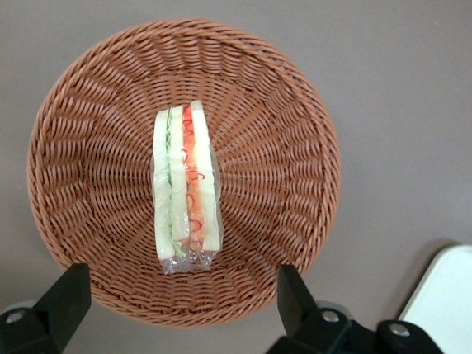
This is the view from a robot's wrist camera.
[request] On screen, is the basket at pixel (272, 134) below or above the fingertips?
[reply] above
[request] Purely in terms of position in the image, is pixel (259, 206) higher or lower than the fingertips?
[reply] higher
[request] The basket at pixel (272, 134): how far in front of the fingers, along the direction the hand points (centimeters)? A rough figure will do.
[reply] 18 cm
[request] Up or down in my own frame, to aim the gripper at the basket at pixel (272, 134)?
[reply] up
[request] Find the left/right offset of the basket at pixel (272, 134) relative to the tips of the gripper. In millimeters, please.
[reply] 78 mm to the right
